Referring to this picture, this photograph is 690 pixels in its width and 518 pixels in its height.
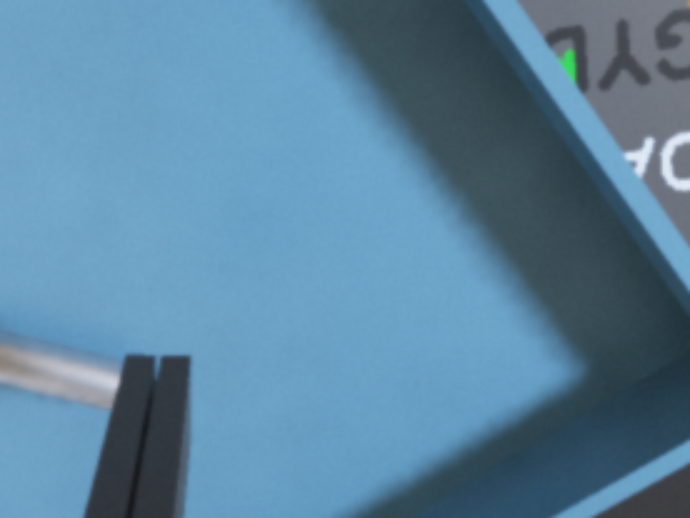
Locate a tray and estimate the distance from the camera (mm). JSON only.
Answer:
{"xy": [111, 156], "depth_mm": 137}

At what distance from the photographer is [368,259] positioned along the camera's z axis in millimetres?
148

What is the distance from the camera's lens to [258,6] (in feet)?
0.42

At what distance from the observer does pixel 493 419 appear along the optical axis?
16.2cm

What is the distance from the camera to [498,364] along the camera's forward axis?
0.16 meters

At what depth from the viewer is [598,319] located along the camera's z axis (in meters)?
0.15

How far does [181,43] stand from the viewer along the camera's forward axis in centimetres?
13.0
